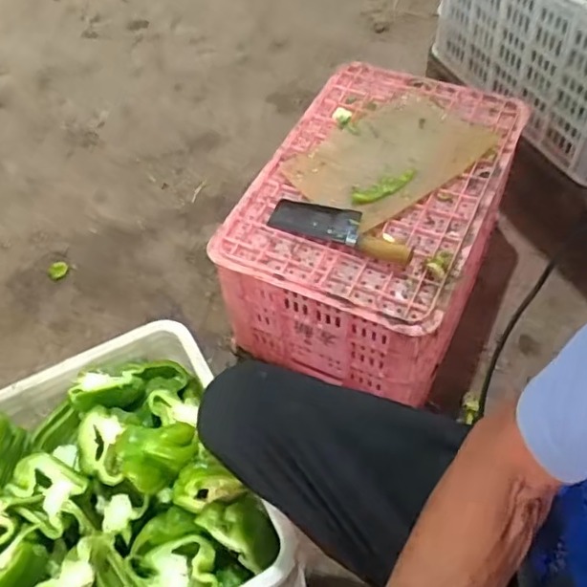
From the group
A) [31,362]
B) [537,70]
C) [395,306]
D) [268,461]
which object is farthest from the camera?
[31,362]

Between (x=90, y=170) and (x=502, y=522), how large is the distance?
1.23 m

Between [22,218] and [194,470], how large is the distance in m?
0.94

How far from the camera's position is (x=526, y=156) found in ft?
3.66

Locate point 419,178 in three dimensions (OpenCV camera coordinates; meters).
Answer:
(0.188, -0.172, 0.889)

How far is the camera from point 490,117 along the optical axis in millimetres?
978

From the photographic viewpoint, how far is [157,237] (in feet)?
4.14

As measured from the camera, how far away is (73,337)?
3.872ft

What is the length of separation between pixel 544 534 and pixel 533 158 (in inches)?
33.97

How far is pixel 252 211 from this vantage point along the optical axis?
887 mm

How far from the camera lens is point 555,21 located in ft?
3.01

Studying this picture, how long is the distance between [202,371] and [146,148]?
0.84 meters

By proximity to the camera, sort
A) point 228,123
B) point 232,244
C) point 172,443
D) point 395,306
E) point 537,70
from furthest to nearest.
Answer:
point 228,123
point 537,70
point 232,244
point 395,306
point 172,443

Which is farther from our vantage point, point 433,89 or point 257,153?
point 257,153

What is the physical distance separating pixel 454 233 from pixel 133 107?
99.9cm

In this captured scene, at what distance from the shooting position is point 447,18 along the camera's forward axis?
1.21 metres

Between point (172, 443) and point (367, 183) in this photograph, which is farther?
point (367, 183)

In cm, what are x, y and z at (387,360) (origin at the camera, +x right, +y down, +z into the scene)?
(13.4, 9.6, 84.7)

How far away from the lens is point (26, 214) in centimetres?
133.7

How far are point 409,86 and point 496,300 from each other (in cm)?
42.3

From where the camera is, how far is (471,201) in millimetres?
868

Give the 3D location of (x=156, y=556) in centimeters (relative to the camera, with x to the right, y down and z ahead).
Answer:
(-14.3, 27.4, 61.9)

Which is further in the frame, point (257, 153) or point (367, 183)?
point (257, 153)
